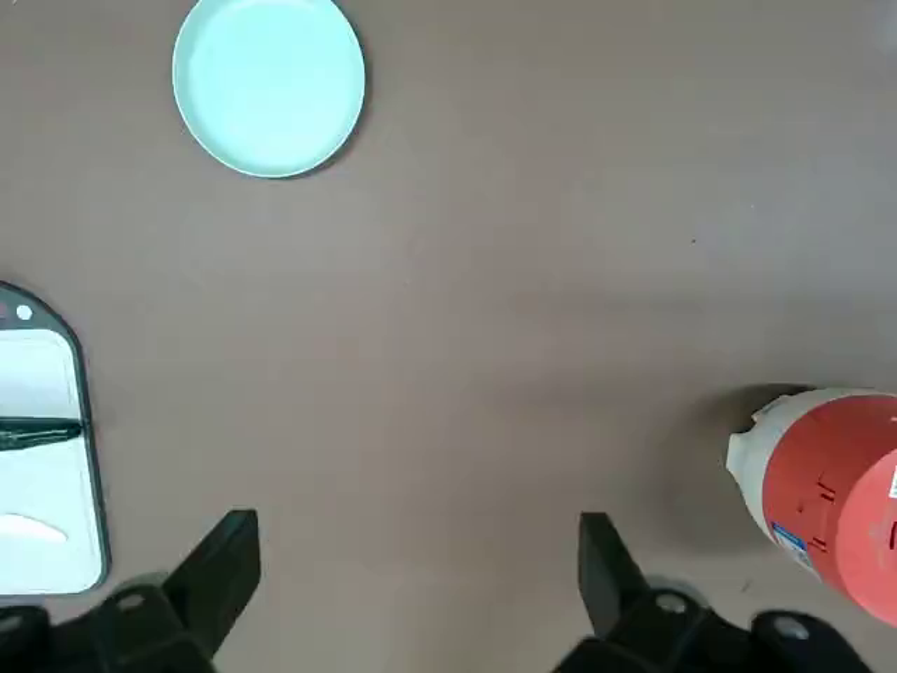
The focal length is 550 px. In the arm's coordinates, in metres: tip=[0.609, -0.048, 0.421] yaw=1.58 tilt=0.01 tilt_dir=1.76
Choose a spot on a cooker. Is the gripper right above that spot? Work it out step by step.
Cooker: at (829, 492)
Where the gripper would land: (444, 341)
Error right in the picture ≈ 0.309 m
Error up in the picture ≈ -0.103 m
Picture right, in the arm's axes = (cos(yaw), sin(yaw)) = (cos(1.58), sin(1.58)) = (-0.009, 1.000)
Picture up, in the arm's axes = (-sin(yaw), cos(yaw)) = (-1.000, -0.009)
Move = error right × picture right + error up × picture up = 0.309 × (-0.009, 1.000) + (-0.103) × (-1.000, -0.009) = (0.100, 0.310) m
Target = tip + move = (0.609, -0.048) + (0.100, 0.310) = (0.709, 0.262) m
Length of the move = √(0.100² + 0.310²) = 0.326 m
Lined up (within 0.02 m)? 0.326 ≥ 0.02, so no
